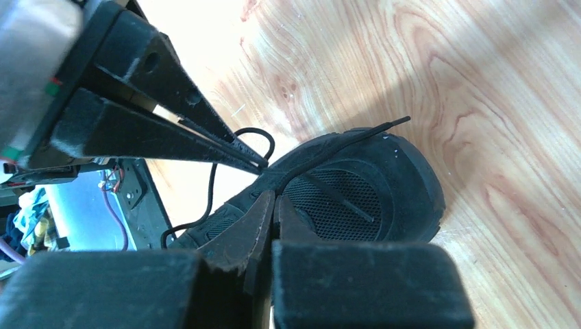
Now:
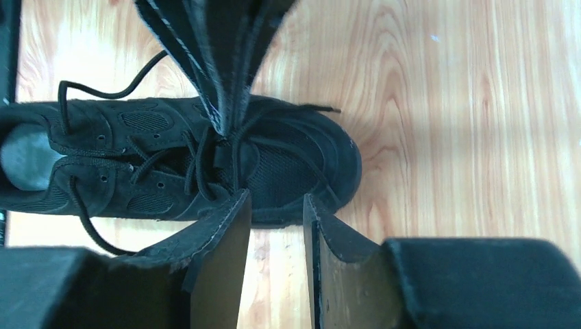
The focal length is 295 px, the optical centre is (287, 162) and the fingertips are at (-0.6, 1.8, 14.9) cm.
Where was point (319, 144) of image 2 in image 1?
[360, 175]
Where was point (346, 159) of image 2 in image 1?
[396, 175]
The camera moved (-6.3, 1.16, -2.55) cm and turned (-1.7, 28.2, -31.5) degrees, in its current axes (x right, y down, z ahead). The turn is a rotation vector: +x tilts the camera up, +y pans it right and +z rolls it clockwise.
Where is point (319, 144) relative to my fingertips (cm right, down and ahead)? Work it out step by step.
Same point in image 1: (360, 175)
Lens distortion: small
With the camera's turn undone = (360, 175) rotated by (1.7, -28.2, 31.5) degrees = (204, 163)
Disparity in x = 204 - 319 = -115 px
Pixels from centre = 204 - 287 = -83 px
Depth = (focal length × move right - pixels from centre × move ahead) / disparity = (295 × (-6.3) - (-83) × (-2.55)) / (-115) = (-1858.5 - 211.65) / (-115) = -2070.15 / (-115) = 18.0 cm
Right of the camera = (x - centre x) × depth / focal length = (319 - 287) × 18.0 / 295 = 2.0 cm
Down from the camera = (y - centre y) × depth / focal length = (144 - 162) × 18.0 / 295 = -1.1 cm
From the fingertips = (right, down, depth) - fingertips = (2.0, -1.1, 18.0) - (-0.6, 1.8, 14.9) = (2.6, -2.9, 3.1) cm
Between the fingers? no
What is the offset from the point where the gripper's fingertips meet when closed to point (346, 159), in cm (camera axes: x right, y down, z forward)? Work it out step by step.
Same point in image 1: (396, 175)
Lens distortion: small
With the camera's turn undone = (396, 175) rotated by (1.7, -28.2, 31.5) degrees = (234, 180)
Disparity in x = 234 - 346 = -112 px
Pixels from centre = 234 - 287 = -53 px
Depth = (focal length × move right - pixels from centre × move ahead) / disparity = (295 × (-6.3) - (-53) × (-2.55)) / (-112) = (-1858.5 - 135.15) / (-112) = -1993.65 / (-112) = 17.8 cm
Right of the camera = (x - centre x) × depth / focal length = (346 - 287) × 17.8 / 295 = 3.6 cm
Down from the camera = (y - centre y) × depth / focal length = (159 - 162) × 17.8 / 295 = -0.2 cm
From the fingertips = (right, down, depth) - fingertips = (3.6, -0.2, 17.8) - (-0.6, 1.8, 14.9) = (4.2, -2.0, 2.9) cm
Between the fingers? no
